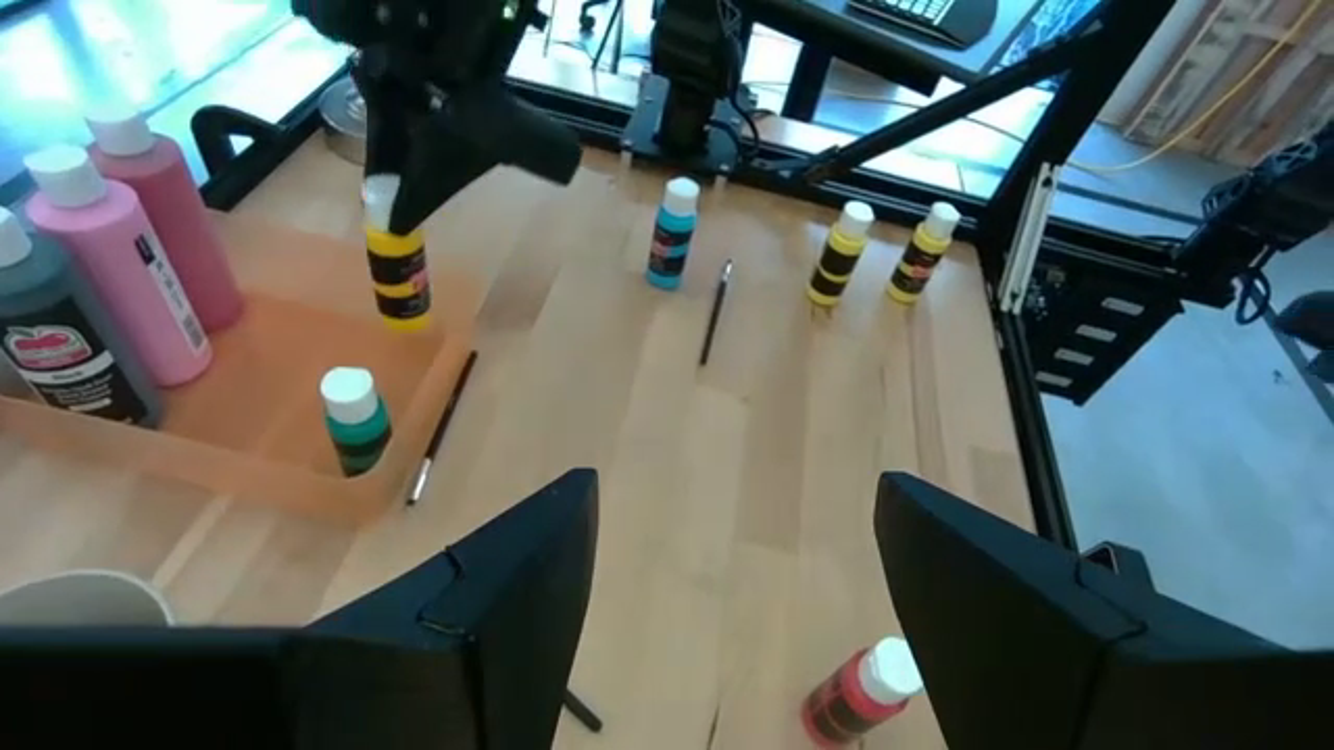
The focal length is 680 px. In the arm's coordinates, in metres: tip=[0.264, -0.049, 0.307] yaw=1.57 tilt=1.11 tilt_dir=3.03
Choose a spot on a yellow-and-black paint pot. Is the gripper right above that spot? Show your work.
Yellow-and-black paint pot: at (397, 276)
Spot straight below the gripper: below the picture
Offset right in the picture ≈ -0.140 m
Offset up in the picture ≈ 0.267 m
Picture right, in the arm's axes = (cos(yaw), sin(yaw)) = (cos(1.57), sin(1.57)) = (0.001, 1.000)
Picture up, in the arm's axes = (-sin(yaw), cos(yaw)) = (-1.000, 0.001)
Move = offset right × picture right + offset up × picture up = -0.140 × (0.001, 1.000) + 0.267 × (-1.000, 0.001) = (-0.267, -0.140) m
New position = tip + move = (0.264, -0.049) + (-0.267, -0.140) = (-0.003, -0.189) m
Distance to move = √((-0.267)² + (-0.140)²) = 0.301 m
Lined up (within 0.02 m)? 0.301 ≥ 0.02, so no
